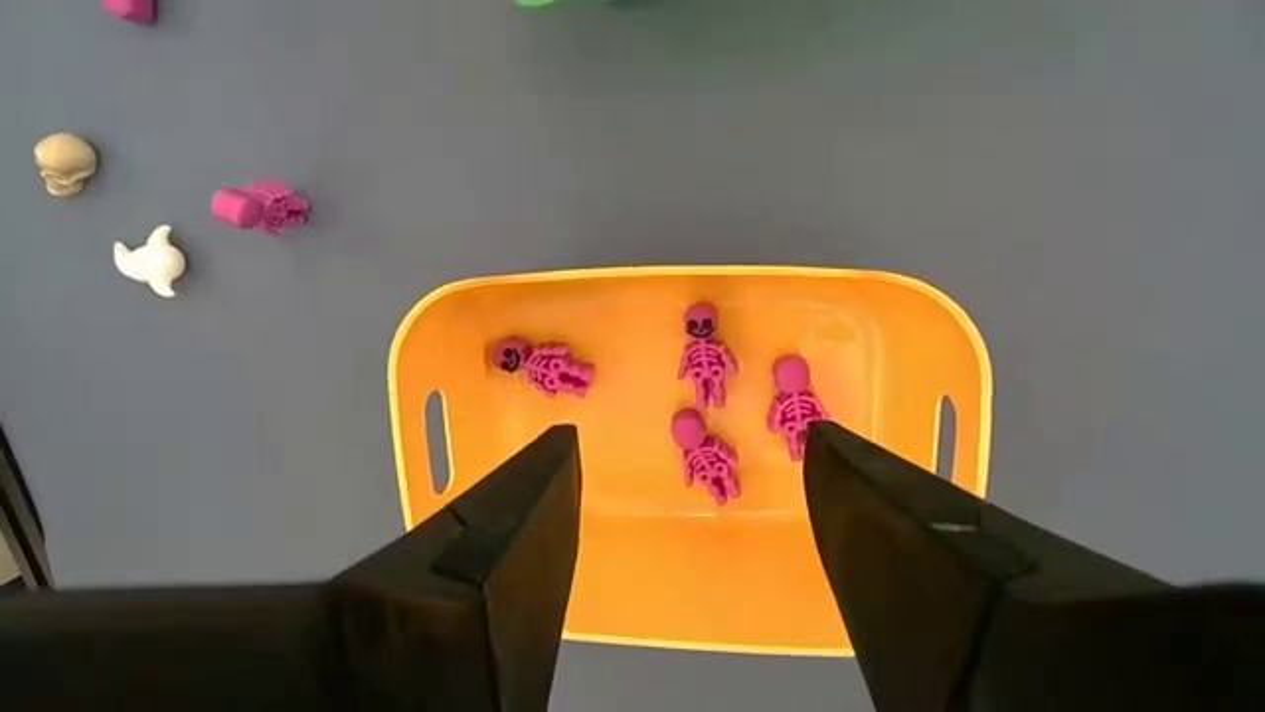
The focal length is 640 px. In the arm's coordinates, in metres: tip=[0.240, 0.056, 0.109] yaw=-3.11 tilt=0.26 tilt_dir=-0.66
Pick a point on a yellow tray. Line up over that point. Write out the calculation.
Yellow tray: pixel (653, 291)
Spot straight below the gripper: (723, 353)
Offset right in the picture: about -0.024 m
Offset up in the picture: about 0.019 m
Picture right, in the arm's axes = (cos(yaw), sin(yaw)) = (cos(-3.11), sin(-3.11)) = (-1.000, -0.032)
Picture up, in the arm's axes = (-sin(yaw), cos(yaw)) = (0.032, -1.000)
Move = offset right * picture right + offset up * picture up = -0.024 * (-1.000, -0.032) + 0.019 * (0.032, -1.000) = (0.025, -0.018) m
New position = tip + move = (0.240, 0.056) + (0.025, -0.018) = (0.265, 0.038) m
Length of the move = sqrt(0.025^2 + (-0.018)^2) = 0.031 m
Lined up to begin with (within 0.02 m)? 0.031 >= 0.02, so no
